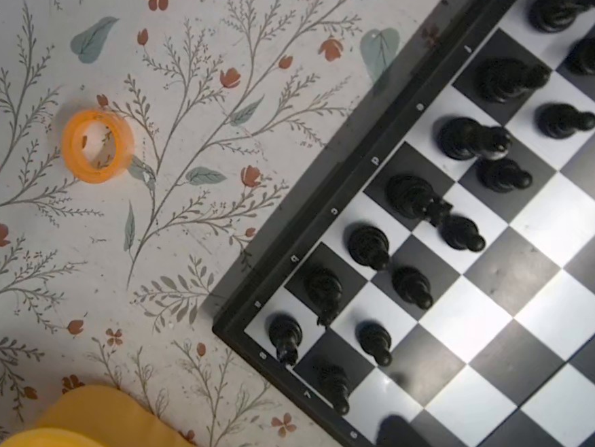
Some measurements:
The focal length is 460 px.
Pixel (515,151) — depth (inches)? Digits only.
9.9
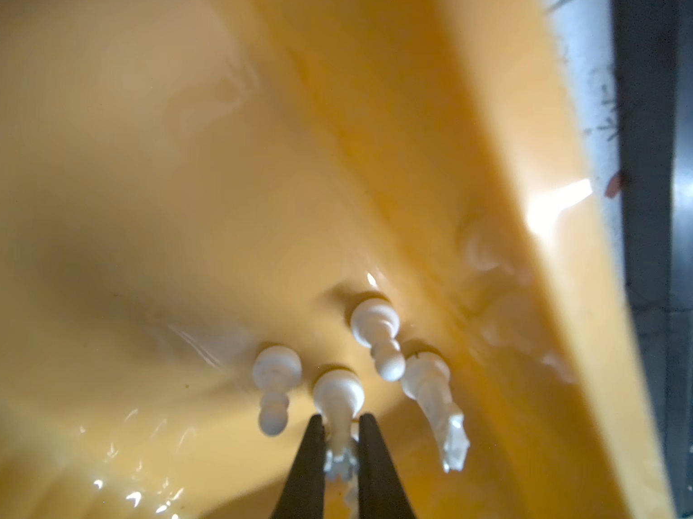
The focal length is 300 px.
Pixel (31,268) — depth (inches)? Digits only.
3.2
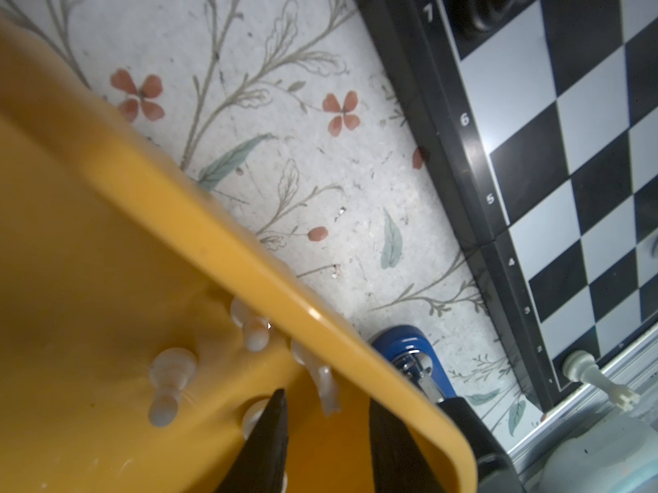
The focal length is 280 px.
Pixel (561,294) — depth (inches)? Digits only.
5.6
